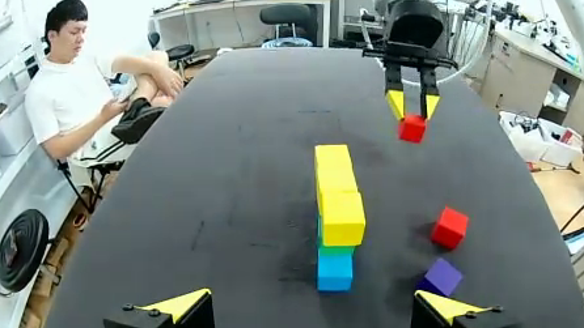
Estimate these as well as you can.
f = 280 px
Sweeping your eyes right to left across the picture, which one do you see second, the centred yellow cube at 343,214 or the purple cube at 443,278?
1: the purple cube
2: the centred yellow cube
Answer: 2
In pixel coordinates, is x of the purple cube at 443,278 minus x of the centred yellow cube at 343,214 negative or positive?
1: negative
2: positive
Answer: 2
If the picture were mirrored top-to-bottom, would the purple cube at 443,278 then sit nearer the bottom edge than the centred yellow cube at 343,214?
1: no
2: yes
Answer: 1
